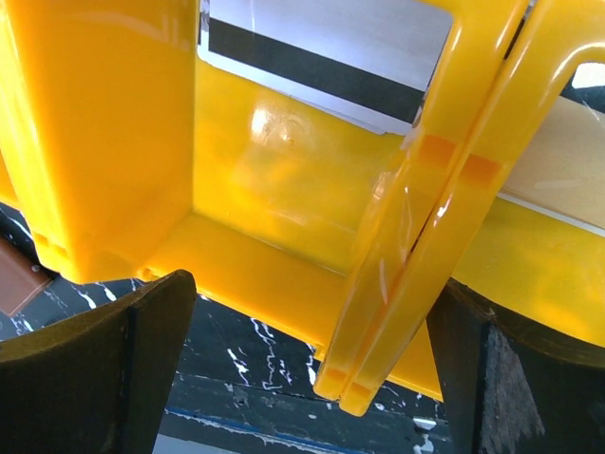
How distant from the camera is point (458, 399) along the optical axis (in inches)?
4.27

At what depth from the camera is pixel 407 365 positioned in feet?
0.58

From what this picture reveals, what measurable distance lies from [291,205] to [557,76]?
0.14m

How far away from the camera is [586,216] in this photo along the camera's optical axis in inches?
5.91

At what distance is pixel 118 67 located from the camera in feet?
0.47

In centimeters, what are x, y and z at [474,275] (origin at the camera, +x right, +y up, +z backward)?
(8.0, -2.3, -18.7)

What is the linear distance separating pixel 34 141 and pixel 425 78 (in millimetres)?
131

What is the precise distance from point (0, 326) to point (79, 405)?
488 millimetres

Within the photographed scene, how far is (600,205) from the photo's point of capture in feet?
0.48

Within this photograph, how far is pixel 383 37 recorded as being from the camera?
5.67 inches

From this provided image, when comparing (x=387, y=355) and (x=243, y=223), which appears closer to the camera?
(x=387, y=355)

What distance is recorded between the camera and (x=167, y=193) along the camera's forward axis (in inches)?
7.91

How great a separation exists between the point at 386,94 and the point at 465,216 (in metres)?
0.07

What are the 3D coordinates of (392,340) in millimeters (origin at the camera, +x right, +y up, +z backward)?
(29, -37, -131)

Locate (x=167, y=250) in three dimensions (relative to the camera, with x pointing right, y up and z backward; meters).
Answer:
(-0.067, -0.012, -0.211)

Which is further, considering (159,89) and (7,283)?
(7,283)

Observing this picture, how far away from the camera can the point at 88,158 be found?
5.92 inches

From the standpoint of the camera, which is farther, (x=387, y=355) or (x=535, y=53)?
(x=387, y=355)

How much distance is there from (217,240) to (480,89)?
0.16 metres

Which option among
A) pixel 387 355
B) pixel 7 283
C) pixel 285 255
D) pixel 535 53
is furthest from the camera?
pixel 7 283

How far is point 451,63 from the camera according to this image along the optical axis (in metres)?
0.09

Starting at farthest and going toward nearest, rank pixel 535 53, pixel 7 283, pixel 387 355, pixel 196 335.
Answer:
pixel 7 283 > pixel 196 335 > pixel 387 355 > pixel 535 53

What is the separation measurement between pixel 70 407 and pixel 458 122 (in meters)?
0.10
